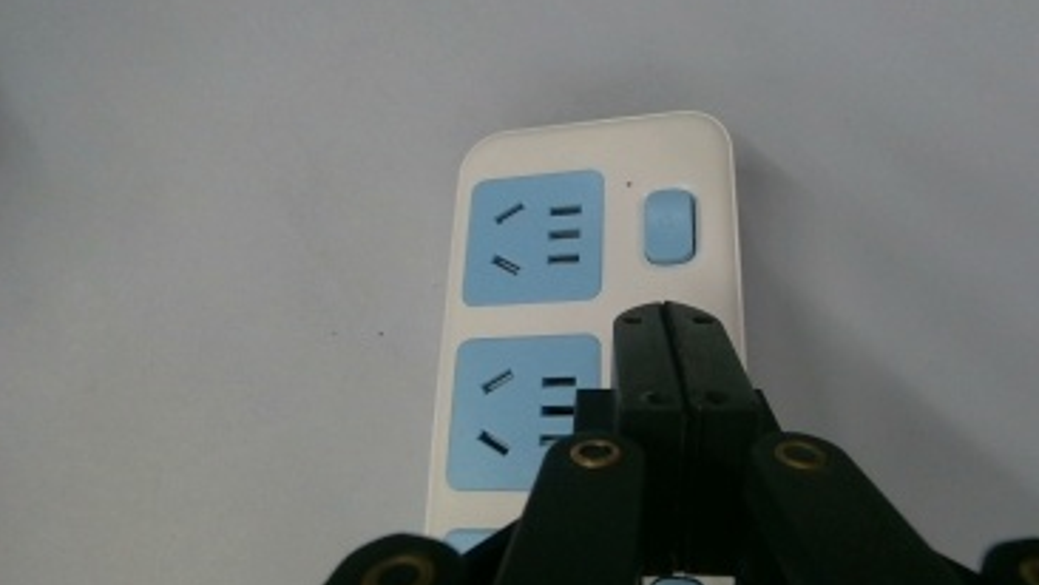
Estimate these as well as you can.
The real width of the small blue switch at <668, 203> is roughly 1 cm.
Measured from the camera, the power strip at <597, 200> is 15 cm away.
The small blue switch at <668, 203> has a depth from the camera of 14 cm.
